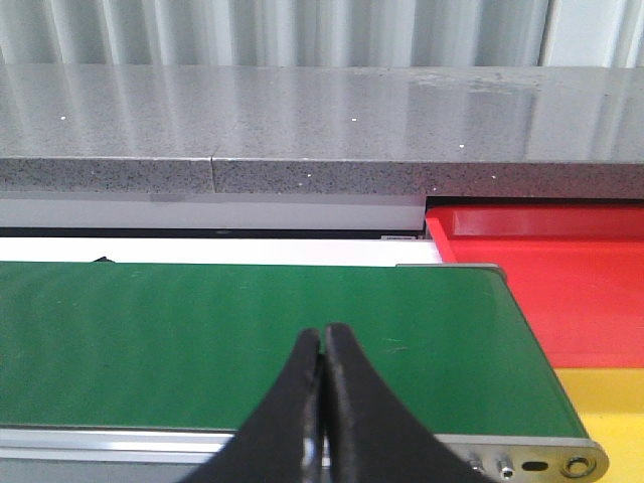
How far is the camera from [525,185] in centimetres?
50.1

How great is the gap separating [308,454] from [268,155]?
461 mm

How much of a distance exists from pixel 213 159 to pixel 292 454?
0.46 meters

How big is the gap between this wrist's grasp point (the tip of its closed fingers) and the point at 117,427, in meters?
0.17

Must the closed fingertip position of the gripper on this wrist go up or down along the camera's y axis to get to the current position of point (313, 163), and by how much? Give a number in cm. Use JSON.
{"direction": "up", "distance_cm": 9.9}

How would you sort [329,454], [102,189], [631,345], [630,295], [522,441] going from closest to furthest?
[329,454] < [522,441] < [631,345] < [630,295] < [102,189]

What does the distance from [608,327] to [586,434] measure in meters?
0.20

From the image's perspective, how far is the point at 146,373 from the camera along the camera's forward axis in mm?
267

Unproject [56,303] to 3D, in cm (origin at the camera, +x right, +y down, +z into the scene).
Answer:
(-17.0, 4.8, 32.4)

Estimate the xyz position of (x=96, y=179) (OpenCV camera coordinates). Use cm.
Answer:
(-23.0, -5.2, 51.5)

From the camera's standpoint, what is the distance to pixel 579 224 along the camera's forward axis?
526 millimetres

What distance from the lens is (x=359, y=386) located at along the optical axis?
84 millimetres

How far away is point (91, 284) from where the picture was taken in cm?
34.4

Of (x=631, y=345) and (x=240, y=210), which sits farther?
(x=240, y=210)

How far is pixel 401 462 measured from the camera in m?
0.06

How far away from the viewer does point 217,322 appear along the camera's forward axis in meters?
0.30

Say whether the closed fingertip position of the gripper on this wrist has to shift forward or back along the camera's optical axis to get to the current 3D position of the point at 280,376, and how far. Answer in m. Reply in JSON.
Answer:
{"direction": "back", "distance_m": 0.027}

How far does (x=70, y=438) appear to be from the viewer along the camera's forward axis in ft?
0.78

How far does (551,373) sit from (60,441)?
9.85 inches

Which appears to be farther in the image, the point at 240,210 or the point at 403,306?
the point at 240,210

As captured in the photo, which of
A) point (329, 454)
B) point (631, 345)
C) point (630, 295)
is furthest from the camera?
point (630, 295)

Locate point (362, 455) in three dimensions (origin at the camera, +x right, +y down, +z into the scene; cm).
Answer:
(0.6, 3.0, 6.5)

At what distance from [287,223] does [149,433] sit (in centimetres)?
33.4

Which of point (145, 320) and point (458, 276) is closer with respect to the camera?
point (145, 320)

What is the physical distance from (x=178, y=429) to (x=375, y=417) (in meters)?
0.19

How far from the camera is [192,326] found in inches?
11.91

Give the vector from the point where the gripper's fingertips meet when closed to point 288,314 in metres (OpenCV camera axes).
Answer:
(-0.022, 0.021, 0.196)
